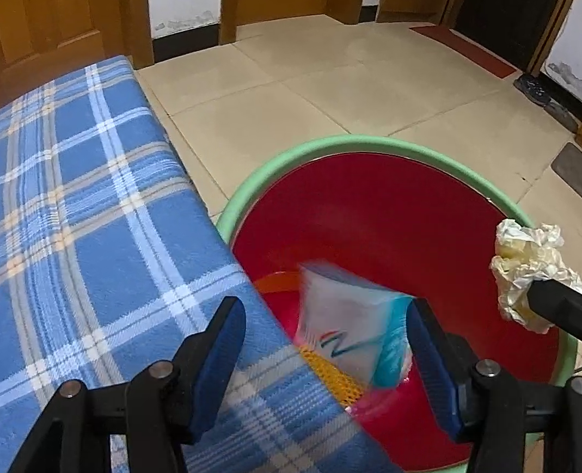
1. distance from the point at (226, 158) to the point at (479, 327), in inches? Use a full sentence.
The actual distance between the point at (226, 158) and the point at (479, 327) is close to 35.0 inches.
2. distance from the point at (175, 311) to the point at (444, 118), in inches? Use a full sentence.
The actual distance between the point at (175, 311) and the point at (444, 118) is close to 55.8 inches.
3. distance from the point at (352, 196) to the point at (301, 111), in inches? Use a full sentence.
The actual distance between the point at (352, 196) and the point at (301, 111) is close to 39.0 inches.
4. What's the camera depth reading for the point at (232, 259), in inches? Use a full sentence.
The estimated depth of the point at (232, 259) from the camera is 6.4 inches.
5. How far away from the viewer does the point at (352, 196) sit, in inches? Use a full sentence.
The point at (352, 196) lies at roughly 10.7 inches from the camera.
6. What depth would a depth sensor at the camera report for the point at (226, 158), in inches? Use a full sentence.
From the look of it, the point at (226, 158) is 39.4 inches from the camera.
